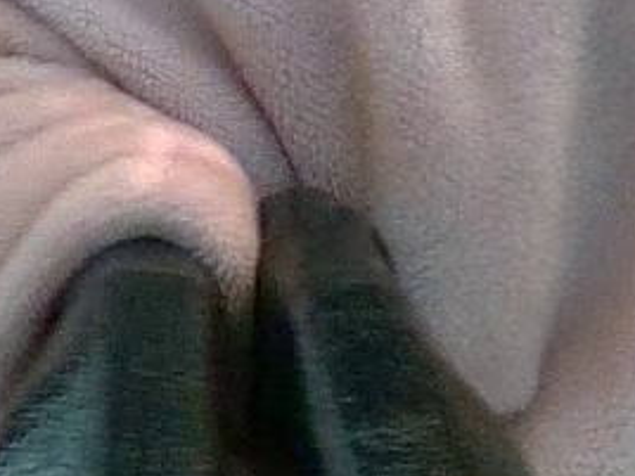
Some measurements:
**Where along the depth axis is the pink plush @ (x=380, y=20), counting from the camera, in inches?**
3.8in.

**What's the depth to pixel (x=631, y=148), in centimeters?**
9.9cm.

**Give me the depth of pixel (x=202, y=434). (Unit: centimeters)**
6.3cm.

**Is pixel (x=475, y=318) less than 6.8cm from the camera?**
No.

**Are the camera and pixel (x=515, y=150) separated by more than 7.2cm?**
Yes.

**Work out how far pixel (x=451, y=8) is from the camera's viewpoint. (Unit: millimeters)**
96mm.

